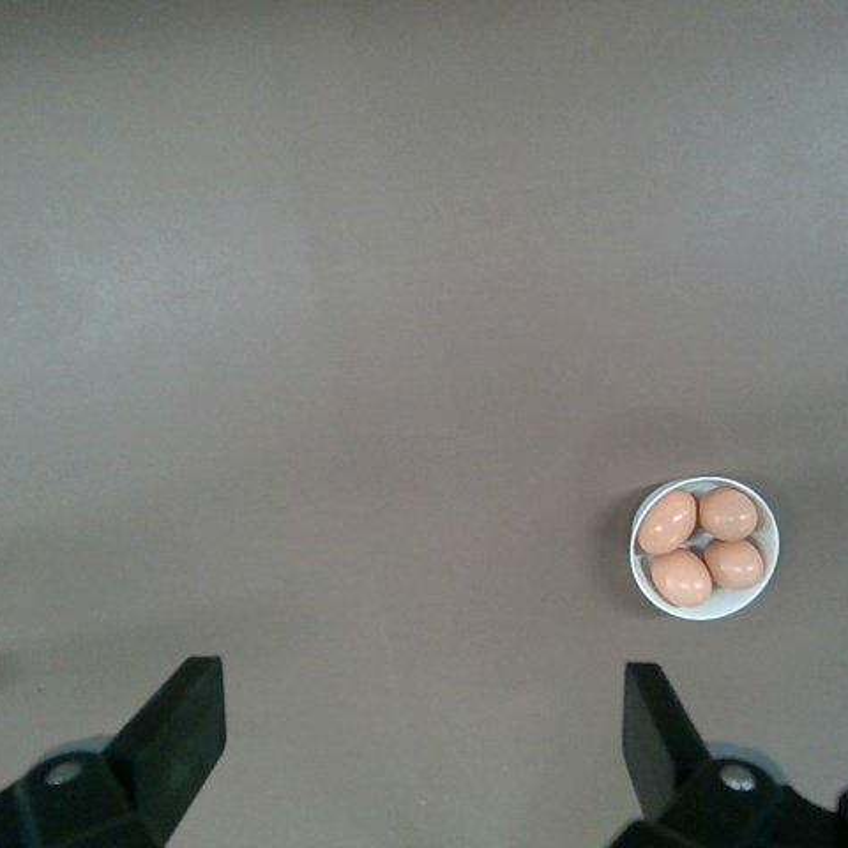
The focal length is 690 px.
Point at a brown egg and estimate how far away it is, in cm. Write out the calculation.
Pixel: (679, 575)
Opposite edges: (673, 553), (690, 605)
Size in the image = sqrt((690 - 673)**2 + (605 - 553)**2) = 55 px
Actual size ~ 4.2 cm
Depth = focal length * actual size / size in the image = 690 * 4.2 / 55 = 52.7 cm
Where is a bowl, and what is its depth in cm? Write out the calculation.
Pixel: (723, 601)
Opposite edges: (704, 476), (704, 619)
Size in the image = 619 - 476 = 143 px
Actual size ~ 11.6 cm
Depth = focal length * actual size / size in the image = 690 * 11.6 / 143 = 56.0 cm
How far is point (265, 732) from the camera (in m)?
0.614
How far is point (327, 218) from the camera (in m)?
0.542
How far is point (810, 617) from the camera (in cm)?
59.8
